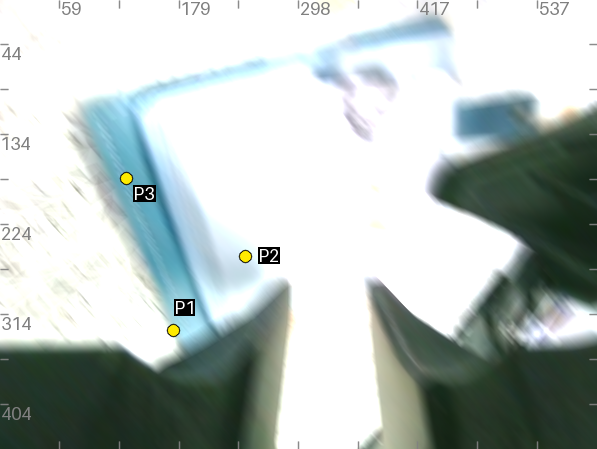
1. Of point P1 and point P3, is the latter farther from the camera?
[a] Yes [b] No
b
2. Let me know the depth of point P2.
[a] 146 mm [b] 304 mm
a
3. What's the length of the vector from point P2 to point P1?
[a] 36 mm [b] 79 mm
a
